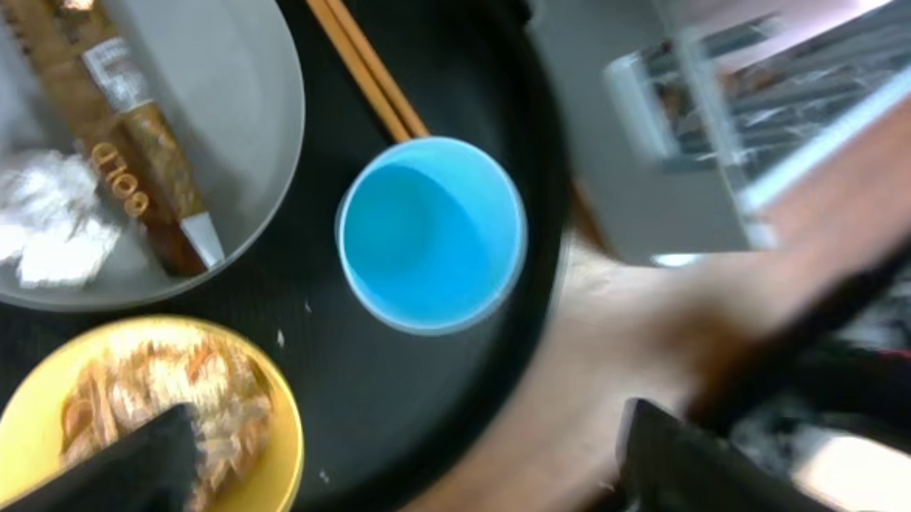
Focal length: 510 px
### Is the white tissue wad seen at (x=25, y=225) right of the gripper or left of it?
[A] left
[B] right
[A]

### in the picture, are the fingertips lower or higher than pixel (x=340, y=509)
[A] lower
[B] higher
[B]

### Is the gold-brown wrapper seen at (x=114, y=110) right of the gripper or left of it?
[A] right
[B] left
[B]

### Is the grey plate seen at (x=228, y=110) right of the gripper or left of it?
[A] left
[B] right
[A]

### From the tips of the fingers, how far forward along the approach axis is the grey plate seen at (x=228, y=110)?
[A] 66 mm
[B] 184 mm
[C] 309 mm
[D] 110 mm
[B]

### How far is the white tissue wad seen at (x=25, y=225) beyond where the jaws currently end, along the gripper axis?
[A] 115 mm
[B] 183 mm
[A]

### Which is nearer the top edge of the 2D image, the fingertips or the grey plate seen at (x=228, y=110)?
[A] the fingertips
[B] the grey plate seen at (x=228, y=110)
[B]

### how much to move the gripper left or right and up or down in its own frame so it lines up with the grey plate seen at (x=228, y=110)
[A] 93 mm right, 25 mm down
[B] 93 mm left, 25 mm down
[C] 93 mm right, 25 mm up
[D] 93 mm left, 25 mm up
[D]

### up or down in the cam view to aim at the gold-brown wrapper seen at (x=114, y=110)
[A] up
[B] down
[A]

